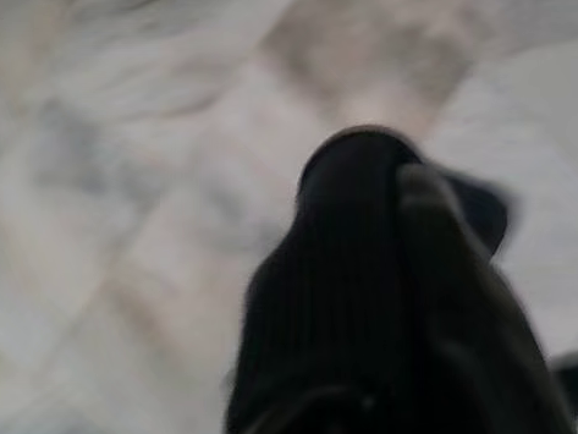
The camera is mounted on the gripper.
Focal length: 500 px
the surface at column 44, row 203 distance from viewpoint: 77 cm
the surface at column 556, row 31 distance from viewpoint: 74 cm
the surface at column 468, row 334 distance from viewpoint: 10 cm
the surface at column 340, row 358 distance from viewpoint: 9 cm
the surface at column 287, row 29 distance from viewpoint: 78 cm
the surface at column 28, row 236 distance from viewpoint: 76 cm
